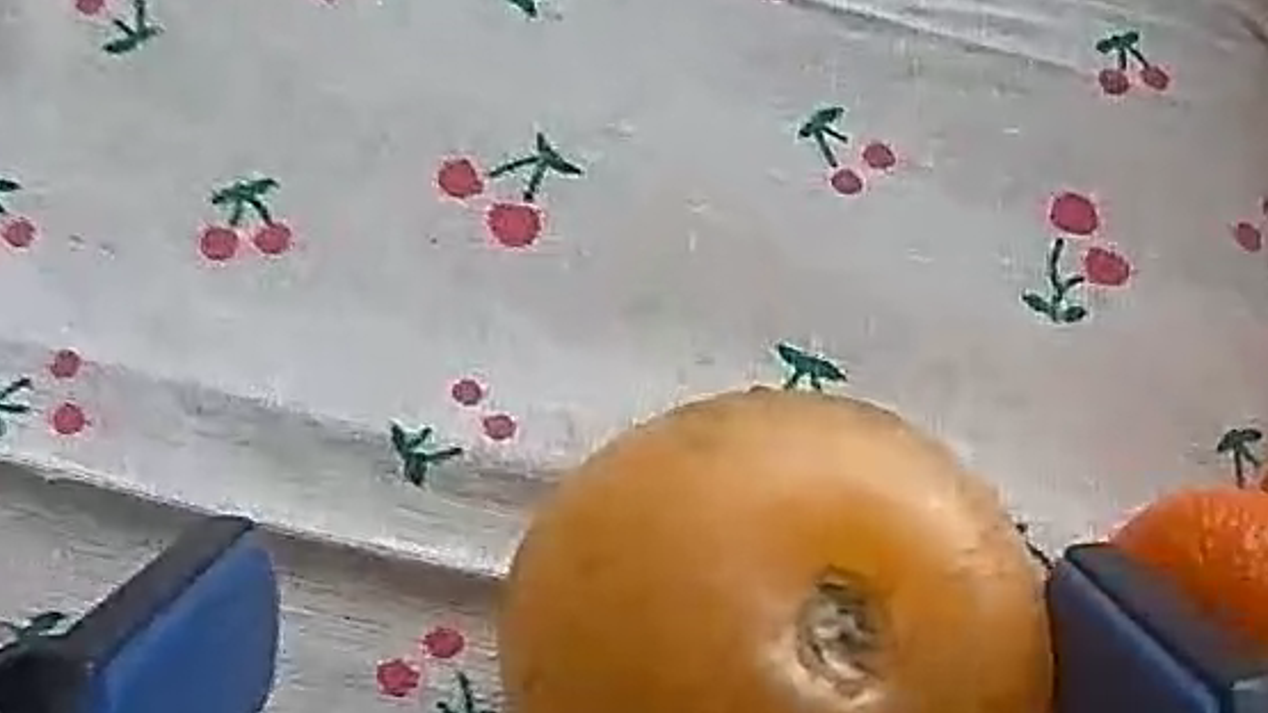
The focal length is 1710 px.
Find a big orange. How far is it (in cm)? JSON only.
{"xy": [777, 654], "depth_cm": 13.0}
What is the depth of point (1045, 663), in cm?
13.6
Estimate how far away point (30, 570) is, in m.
0.168
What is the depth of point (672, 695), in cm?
13.0
